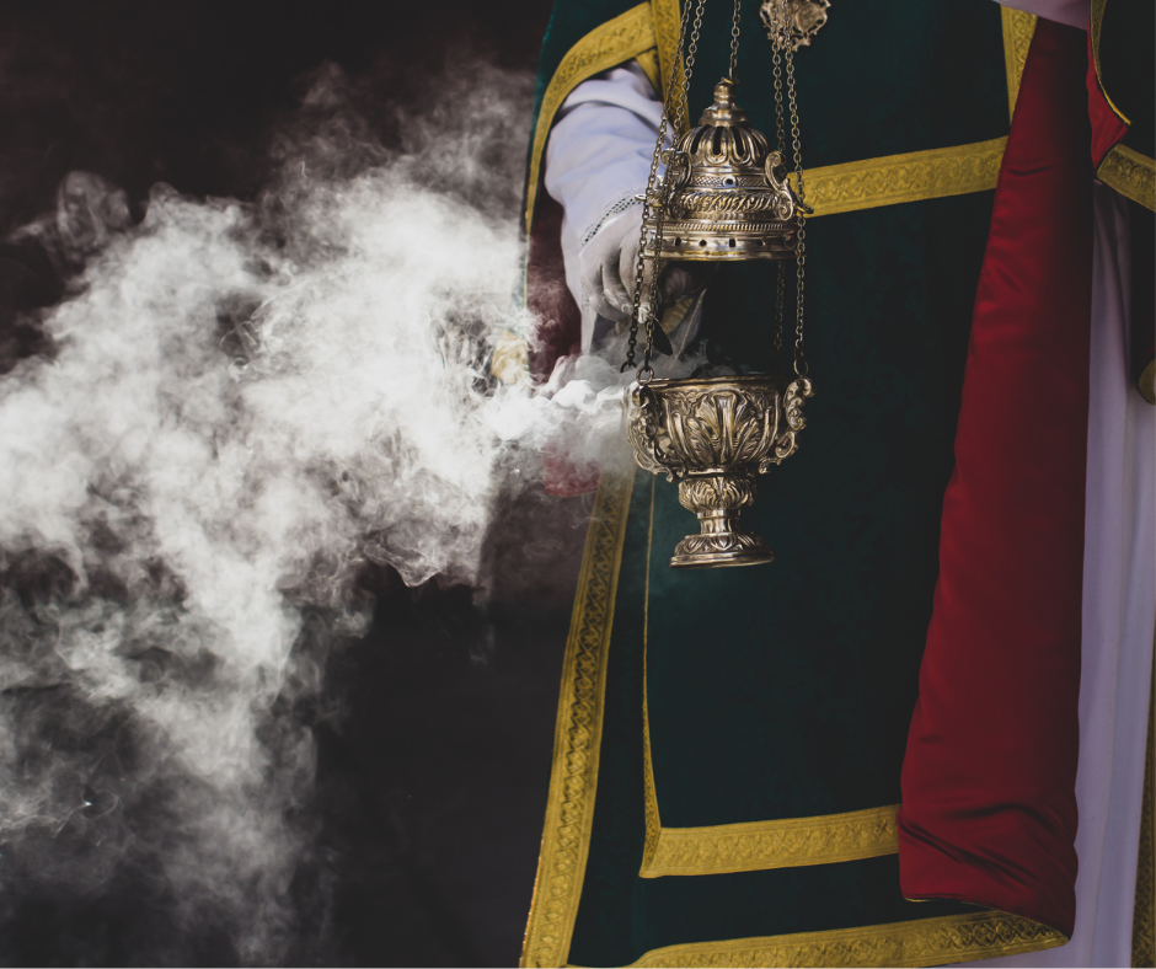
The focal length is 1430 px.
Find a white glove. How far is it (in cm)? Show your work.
Location: (621, 267)
Edges: (578, 252), (689, 292)
Size in pixels = √((689 - 578)² + (292 - 252)²) = 118 px
True size ≈ 9.3 cm
Distance = focal length · true size / size in pixels = 1430 · 9.3 / 118 = 112.7 cm
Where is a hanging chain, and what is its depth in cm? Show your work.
Location: (783, 156)
Edges: (776, 358), (779, 36)
Size in pixels = √((779 - 776)² + (358 - 36)²) = 322 px
True size ≈ 27.0 cm
Distance = focal length · true size / size in pixels = 1430 · 27.0 / 322 = 119.9 cm
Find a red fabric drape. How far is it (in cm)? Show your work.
Location: (1016, 536)
Edges: (985, 899), (1059, 26)
Size in pixels = √((1059 - 985)² + (899 - 26)²) = 876 px
True size ≈ 68.0 cm
Distance = focal length · true size / size in pixels = 1430 · 68.0 / 876 = 111.0 cm
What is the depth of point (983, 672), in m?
1.105
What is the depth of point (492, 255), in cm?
157.2
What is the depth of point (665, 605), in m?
1.249
